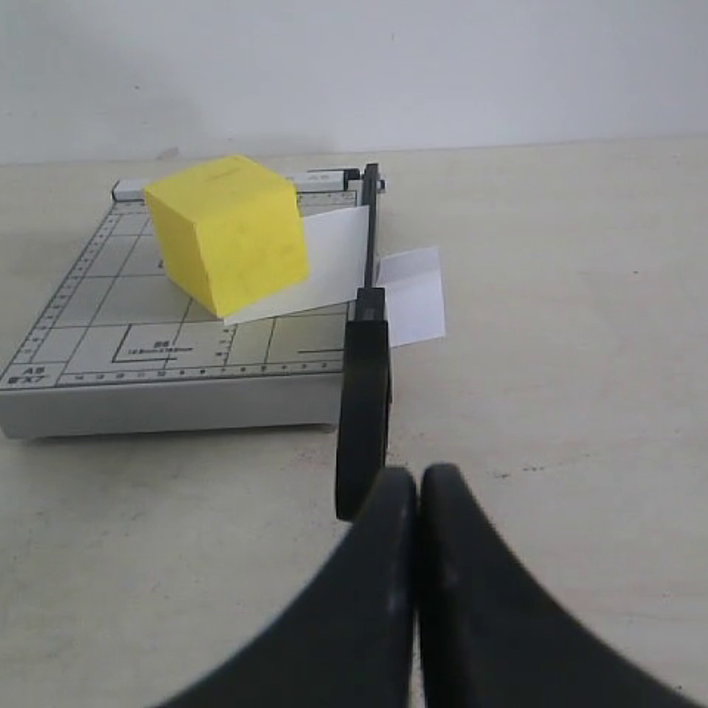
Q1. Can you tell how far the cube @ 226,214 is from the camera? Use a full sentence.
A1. The z-distance from the camera to the cube @ 226,214 is 14.7in.

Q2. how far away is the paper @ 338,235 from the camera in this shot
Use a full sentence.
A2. Relative to the camera, the paper @ 338,235 sits at a depth of 18.5in.

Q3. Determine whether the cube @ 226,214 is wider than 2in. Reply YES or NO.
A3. YES

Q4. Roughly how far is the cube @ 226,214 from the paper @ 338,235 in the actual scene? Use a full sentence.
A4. A string stretched from the cube @ 226,214 to the paper @ 338,235 would measure 4.2in.

